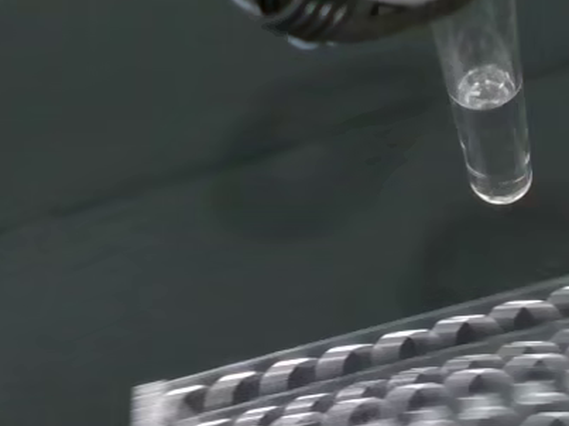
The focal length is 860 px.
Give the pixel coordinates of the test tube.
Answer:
(490,123)

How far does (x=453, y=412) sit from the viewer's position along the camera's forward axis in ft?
1.280

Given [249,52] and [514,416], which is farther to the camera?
[249,52]

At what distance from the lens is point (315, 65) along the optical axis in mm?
575

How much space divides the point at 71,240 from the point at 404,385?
0.798ft

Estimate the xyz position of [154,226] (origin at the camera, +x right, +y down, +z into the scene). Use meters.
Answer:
(-0.078, 0.008, 0.528)

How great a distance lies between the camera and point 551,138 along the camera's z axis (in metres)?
0.481

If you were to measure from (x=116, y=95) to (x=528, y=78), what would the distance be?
0.285 meters

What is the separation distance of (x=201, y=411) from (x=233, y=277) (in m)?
0.117

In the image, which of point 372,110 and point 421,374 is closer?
point 421,374

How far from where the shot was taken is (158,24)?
653mm

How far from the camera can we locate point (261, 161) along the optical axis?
0.536 meters

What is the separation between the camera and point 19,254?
54.7cm

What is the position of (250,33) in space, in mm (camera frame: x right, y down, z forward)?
(-24, -129, 616)

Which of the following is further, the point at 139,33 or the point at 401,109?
the point at 139,33

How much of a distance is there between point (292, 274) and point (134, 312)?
9.2 centimetres

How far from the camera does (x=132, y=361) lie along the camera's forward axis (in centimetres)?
47.3

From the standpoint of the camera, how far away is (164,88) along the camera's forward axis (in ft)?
1.989
